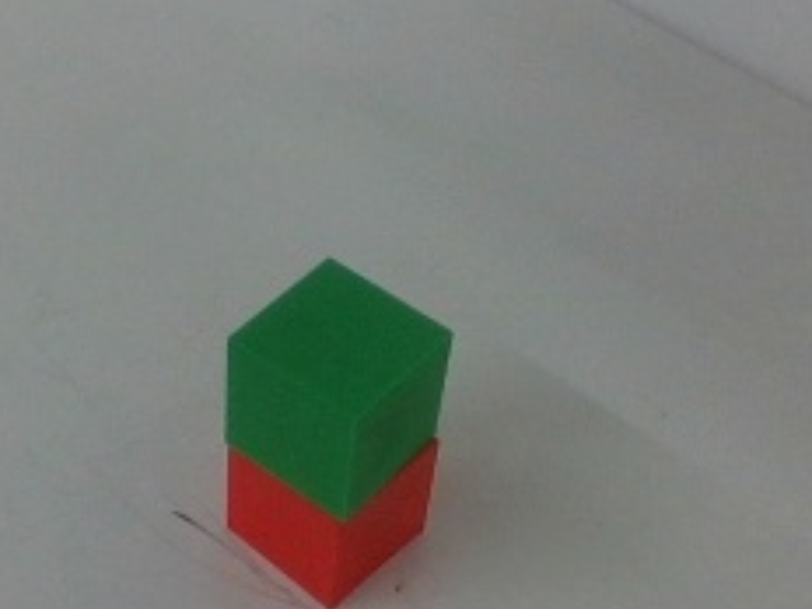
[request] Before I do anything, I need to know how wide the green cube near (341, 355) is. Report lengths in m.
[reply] Probably around 0.070 m.
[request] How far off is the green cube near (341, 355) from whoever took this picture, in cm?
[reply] Looks like 47.1 cm.
